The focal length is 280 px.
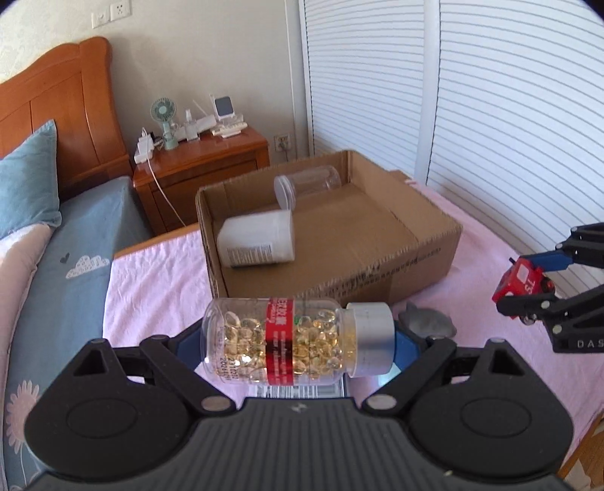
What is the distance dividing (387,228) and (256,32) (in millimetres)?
1156

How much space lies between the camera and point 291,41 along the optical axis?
3.356 ft

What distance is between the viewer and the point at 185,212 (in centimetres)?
92.4

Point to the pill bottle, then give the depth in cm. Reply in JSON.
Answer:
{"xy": [298, 342], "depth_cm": 11.5}

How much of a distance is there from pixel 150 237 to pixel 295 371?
0.955 m

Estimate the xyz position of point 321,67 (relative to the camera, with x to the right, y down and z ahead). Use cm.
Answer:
(9.8, -79.1, 100.1)

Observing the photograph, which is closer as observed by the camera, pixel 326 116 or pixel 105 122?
pixel 105 122

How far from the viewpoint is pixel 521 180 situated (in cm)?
42.1

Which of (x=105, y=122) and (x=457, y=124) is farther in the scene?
(x=105, y=122)

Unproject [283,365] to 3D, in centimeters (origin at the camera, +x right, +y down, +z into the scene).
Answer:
(-0.6, 4.8, 11.3)

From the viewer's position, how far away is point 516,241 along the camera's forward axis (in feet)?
1.577

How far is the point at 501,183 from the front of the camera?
47.4 cm

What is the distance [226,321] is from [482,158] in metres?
0.630

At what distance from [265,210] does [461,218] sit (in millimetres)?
312

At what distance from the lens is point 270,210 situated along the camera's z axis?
42.7cm

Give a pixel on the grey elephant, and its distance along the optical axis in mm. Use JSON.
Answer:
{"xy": [427, 321], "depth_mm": 213}

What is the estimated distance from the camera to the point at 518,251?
0.480 metres

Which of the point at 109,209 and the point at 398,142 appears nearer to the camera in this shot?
the point at 109,209

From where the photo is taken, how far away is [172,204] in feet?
2.902
